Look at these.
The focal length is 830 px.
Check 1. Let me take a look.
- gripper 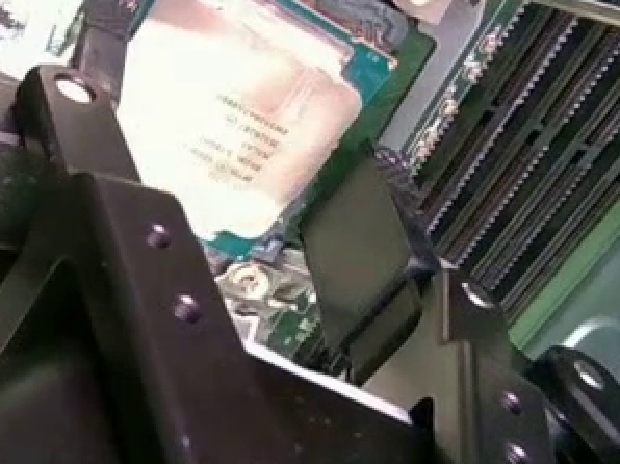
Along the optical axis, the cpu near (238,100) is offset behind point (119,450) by 7.7 centimetres.
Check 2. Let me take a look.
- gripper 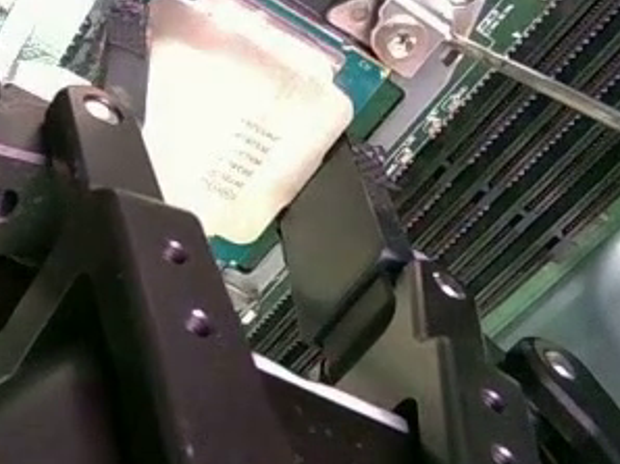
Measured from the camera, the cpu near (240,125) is 14.7 centimetres away.
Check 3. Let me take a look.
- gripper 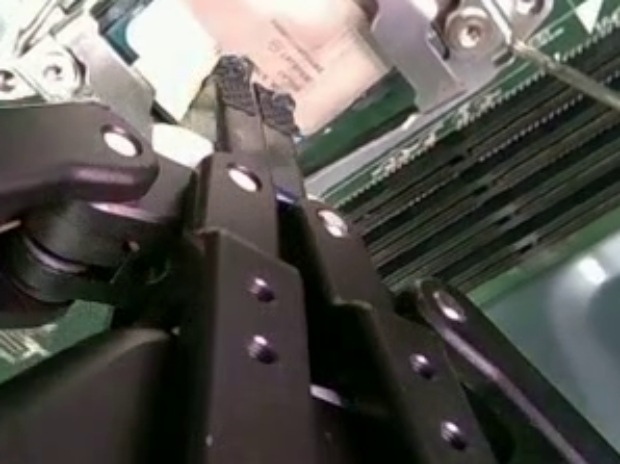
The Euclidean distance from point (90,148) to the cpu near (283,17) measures 6.8 centimetres.
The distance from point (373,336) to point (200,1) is 8.5 centimetres.
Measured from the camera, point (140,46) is 16.0 centimetres away.
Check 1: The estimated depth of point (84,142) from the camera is 9.8 centimetres.
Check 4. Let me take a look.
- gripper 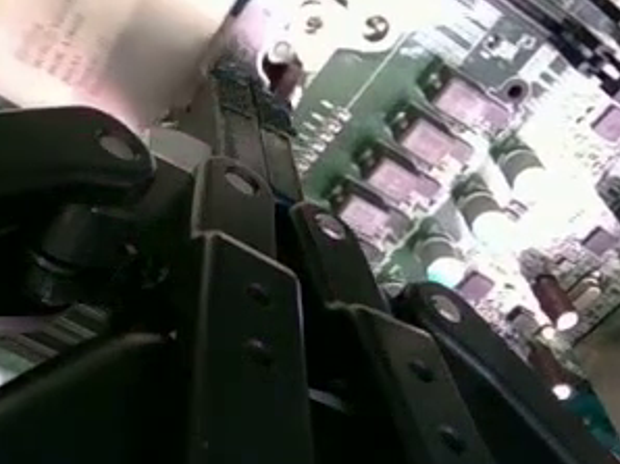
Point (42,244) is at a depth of 10.3 centimetres.
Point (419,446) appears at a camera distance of 8.4 centimetres.
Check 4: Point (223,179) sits 12.1 centimetres from the camera.
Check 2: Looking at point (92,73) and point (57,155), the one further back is point (92,73).
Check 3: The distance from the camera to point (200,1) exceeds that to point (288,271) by 5.6 centimetres.
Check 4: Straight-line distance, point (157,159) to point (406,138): 6.2 centimetres.
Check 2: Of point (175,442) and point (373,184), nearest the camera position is point (175,442).
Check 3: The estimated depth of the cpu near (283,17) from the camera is 16.0 centimetres.
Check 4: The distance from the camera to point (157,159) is 12.2 centimetres.
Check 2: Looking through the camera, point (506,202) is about 17.5 centimetres away.
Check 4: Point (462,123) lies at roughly 16.9 centimetres from the camera.
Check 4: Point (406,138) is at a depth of 16.7 centimetres.
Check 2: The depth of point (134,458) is 6.7 centimetres.
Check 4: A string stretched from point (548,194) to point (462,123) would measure 3.0 centimetres.
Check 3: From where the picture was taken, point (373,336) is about 9.9 centimetres away.
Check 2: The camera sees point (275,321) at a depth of 18.9 centimetres.
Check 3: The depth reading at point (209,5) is 15.7 centimetres.
